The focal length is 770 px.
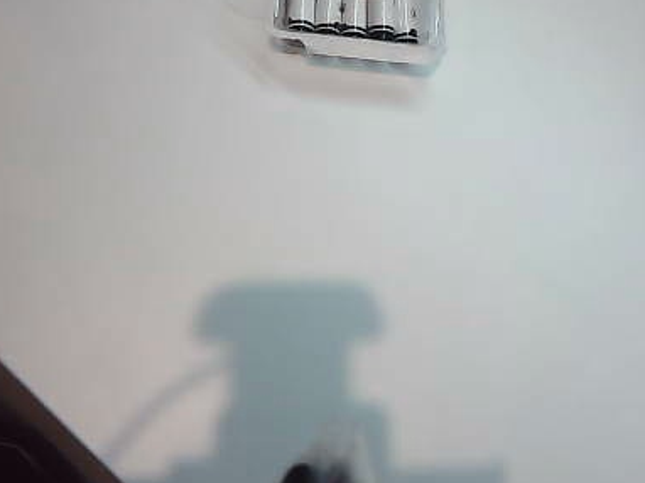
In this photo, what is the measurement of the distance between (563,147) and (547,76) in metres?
0.046

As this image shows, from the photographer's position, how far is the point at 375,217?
434 mm

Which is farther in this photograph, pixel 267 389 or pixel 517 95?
pixel 517 95

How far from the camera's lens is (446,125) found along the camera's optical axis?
17.60 inches

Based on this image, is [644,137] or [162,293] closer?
[162,293]

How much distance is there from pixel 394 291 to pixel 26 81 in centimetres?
23.1

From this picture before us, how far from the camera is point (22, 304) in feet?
1.341

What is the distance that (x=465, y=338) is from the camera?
0.427m

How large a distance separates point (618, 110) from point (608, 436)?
194 mm

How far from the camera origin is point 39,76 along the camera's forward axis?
430 millimetres

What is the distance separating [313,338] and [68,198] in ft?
0.489

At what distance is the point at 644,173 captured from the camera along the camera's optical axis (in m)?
0.454

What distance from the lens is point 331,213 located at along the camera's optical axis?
1.415 feet

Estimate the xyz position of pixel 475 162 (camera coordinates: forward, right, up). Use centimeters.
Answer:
(44.5, 9.0, 4.6)

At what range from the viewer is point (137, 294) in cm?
41.5

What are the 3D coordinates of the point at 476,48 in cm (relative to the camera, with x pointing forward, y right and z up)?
(45.8, 9.5, 11.9)

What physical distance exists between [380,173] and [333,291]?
73 mm

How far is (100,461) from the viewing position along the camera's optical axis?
15.89 inches

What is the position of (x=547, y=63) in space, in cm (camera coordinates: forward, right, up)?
(46.1, 14.0, 11.0)

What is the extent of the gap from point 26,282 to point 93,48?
0.435 feet
